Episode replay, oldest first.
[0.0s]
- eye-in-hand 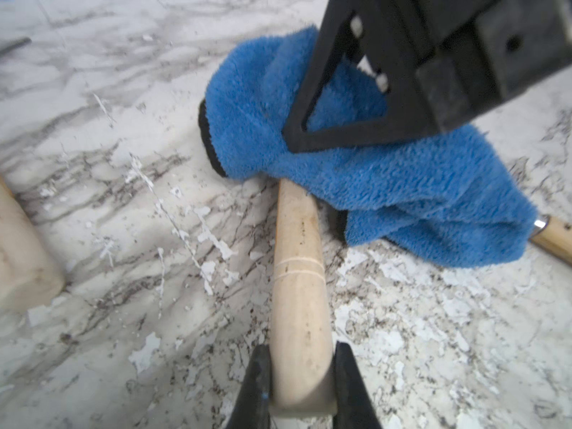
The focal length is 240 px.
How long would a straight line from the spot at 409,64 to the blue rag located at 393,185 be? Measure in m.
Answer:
0.044
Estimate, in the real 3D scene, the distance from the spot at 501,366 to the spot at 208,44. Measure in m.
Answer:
0.366
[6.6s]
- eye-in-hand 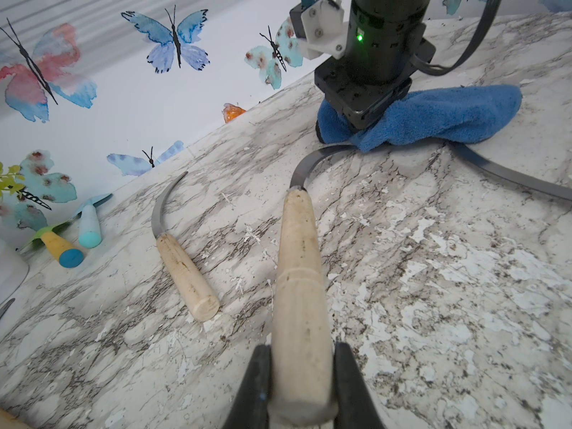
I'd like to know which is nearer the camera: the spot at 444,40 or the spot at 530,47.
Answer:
spot at 530,47
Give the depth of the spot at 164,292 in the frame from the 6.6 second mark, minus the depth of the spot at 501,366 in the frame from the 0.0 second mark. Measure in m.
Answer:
0.118
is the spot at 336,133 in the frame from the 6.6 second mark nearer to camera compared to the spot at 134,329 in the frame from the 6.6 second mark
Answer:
No
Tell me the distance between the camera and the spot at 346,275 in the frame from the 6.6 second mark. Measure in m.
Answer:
0.198
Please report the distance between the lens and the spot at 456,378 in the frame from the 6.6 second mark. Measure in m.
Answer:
0.134
